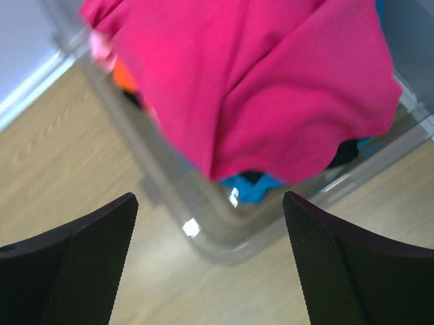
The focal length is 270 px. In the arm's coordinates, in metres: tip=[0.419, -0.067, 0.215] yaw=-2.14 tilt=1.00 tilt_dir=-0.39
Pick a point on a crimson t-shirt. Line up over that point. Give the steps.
Crimson t-shirt: at (271, 88)
Going straight down, the gripper lands at: (251, 194)
Gap right in the picture ≈ 0.033 m
Gap up in the picture ≈ 0.075 m
Picture right, in the arm's axes = (cos(yaw), sin(yaw)) = (cos(-2.14), sin(-2.14)) = (-0.539, -0.842)
Picture up, in the arm's axes = (-sin(yaw), cos(yaw)) = (0.842, -0.539)
Move = gap right · picture right + gap up · picture up = 0.033 · (-0.539, -0.842) + 0.075 · (0.842, -0.539) = (0.045, -0.068) m
Target = tip + move = (0.419, -0.067) + (0.045, -0.068) = (0.464, -0.135) m
Length of the move = √(0.045² + (-0.068)²) = 0.082 m
Lined up already (within 0.02 m)? 0.082 ≥ 0.02, so no
